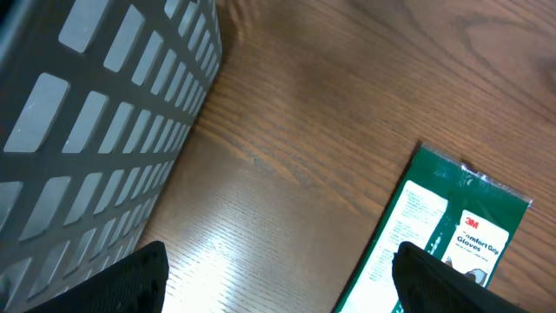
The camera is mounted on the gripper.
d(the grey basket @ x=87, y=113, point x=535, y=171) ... 43.7 cm
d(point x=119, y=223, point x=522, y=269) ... 42.6 cm
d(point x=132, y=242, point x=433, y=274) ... 27.0 cm
